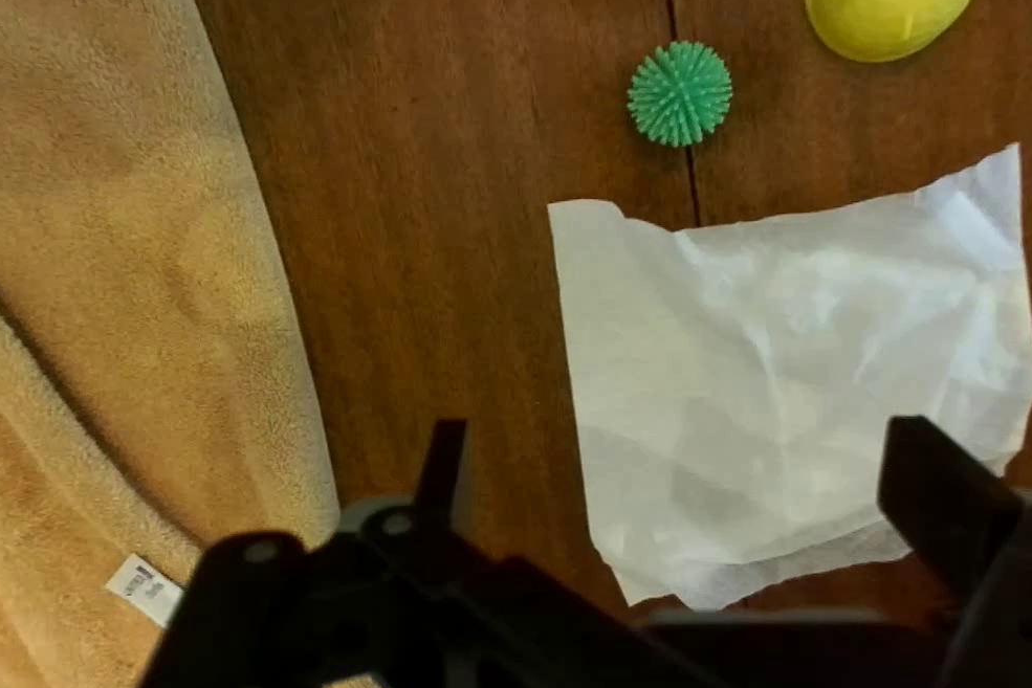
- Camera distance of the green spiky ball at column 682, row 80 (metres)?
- 0.291 metres
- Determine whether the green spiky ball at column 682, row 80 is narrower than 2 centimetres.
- No
